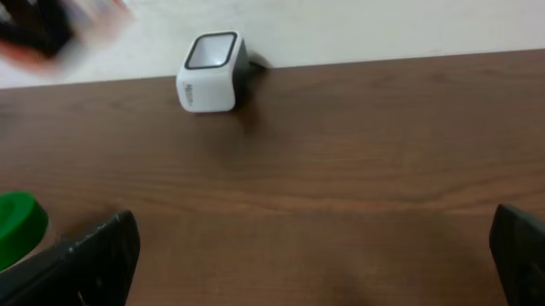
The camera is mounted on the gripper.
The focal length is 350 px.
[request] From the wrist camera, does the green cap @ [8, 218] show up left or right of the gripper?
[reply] Left.
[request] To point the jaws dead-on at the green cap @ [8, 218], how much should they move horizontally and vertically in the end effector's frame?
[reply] Left: 224 mm, down: 106 mm.
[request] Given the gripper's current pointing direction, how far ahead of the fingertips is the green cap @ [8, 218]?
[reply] 127 mm.
